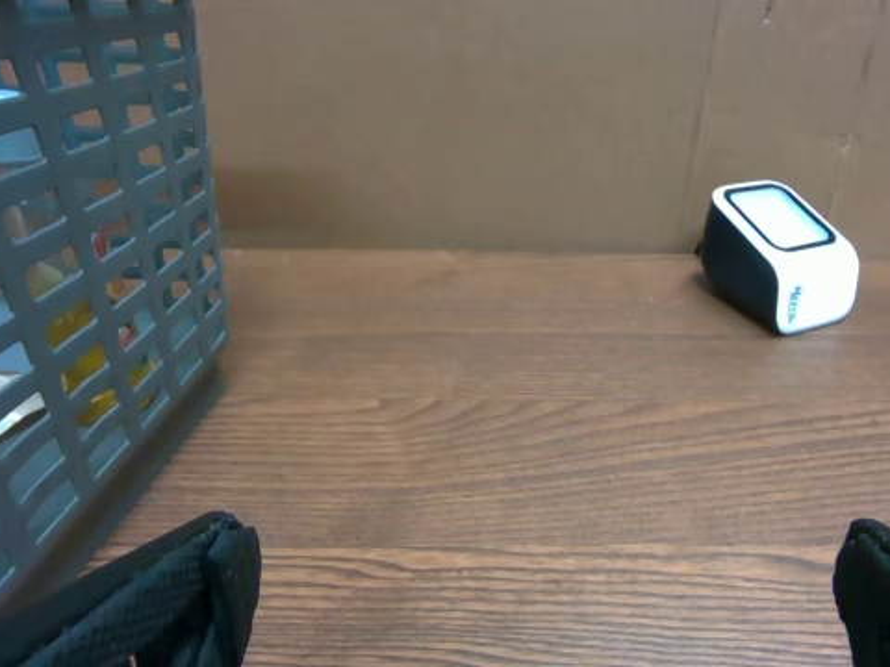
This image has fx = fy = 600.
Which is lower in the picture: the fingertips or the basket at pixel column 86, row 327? the fingertips
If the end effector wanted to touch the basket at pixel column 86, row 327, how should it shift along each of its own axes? left 18.6 cm; down 3.4 cm; forward 15.3 cm
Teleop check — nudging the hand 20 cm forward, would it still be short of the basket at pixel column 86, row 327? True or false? false
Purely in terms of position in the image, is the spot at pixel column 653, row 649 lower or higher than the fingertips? lower
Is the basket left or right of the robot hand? left
